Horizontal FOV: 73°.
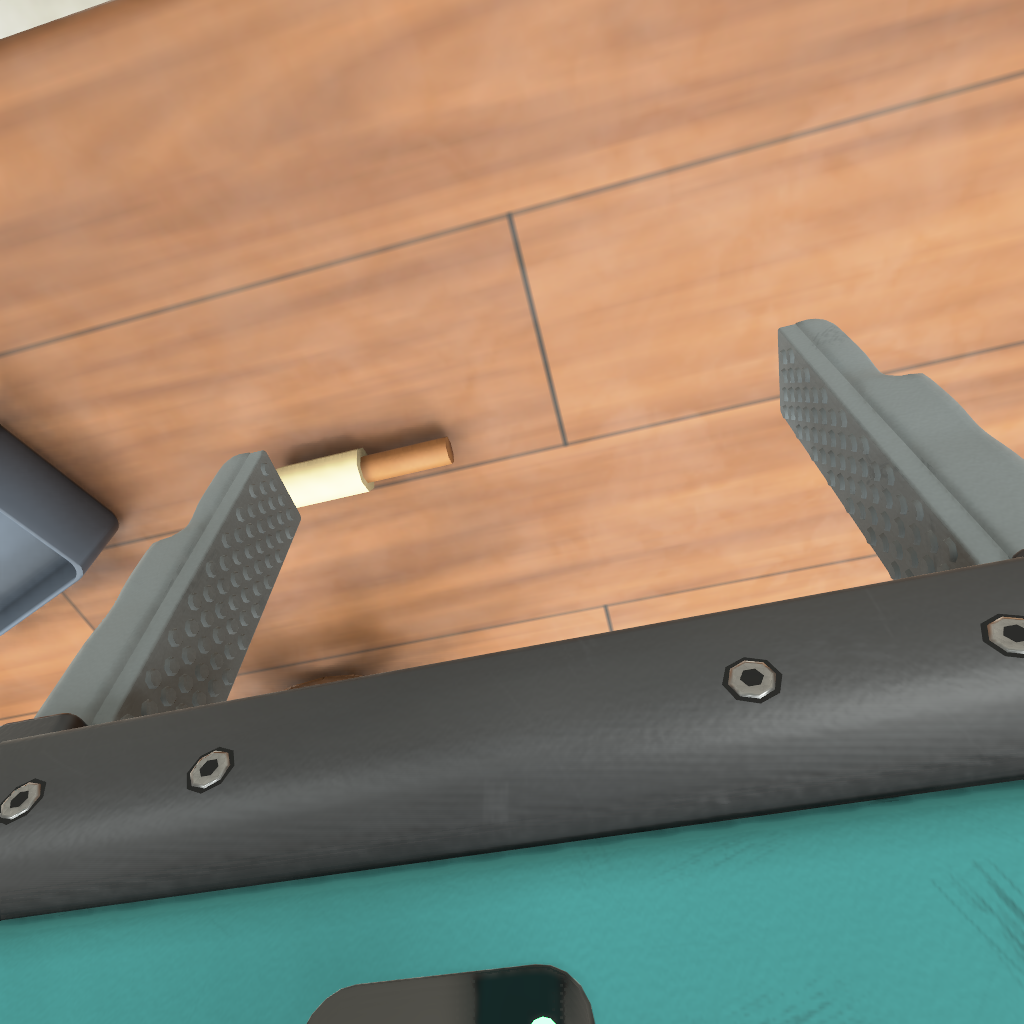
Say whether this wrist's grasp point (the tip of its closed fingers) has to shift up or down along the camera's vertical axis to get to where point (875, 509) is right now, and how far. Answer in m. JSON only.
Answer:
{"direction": "down", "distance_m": 0.017}

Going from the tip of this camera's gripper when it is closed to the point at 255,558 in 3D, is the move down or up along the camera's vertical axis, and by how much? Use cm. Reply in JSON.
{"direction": "down", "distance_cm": 2.7}

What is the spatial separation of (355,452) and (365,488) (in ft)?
0.068

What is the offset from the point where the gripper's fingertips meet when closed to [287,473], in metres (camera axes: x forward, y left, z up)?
(0.237, 0.128, 0.004)

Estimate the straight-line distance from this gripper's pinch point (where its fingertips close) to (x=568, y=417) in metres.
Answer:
0.241

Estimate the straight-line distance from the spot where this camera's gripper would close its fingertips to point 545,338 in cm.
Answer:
22.3

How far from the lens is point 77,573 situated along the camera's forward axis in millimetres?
389

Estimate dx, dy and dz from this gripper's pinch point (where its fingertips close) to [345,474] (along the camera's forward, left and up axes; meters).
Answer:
(0.231, 0.093, 0.003)

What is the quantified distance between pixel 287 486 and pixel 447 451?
3.65 inches

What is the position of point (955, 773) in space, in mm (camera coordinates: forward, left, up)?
(48, -31, -18)

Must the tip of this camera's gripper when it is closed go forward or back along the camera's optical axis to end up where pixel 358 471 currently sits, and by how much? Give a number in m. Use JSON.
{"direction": "forward", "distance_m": 0.229}

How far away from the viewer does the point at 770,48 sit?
0.946 ft

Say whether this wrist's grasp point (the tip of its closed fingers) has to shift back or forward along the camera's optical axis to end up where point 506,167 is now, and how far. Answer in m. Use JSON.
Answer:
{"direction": "forward", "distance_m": 0.163}

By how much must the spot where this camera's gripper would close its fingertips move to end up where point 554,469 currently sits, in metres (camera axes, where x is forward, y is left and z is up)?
(0.257, -0.024, 0.007)

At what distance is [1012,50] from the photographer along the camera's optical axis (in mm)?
289

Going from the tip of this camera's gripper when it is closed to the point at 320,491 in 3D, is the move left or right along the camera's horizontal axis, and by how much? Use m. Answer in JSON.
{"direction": "left", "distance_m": 0.108}

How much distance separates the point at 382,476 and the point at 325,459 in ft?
0.109

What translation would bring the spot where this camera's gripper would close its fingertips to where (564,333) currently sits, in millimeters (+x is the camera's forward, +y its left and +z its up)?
(208, -26, 75)

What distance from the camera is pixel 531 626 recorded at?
1.588ft

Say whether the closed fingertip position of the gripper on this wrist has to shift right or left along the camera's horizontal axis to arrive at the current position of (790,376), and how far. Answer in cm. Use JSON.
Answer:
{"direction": "right", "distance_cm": 5.2}
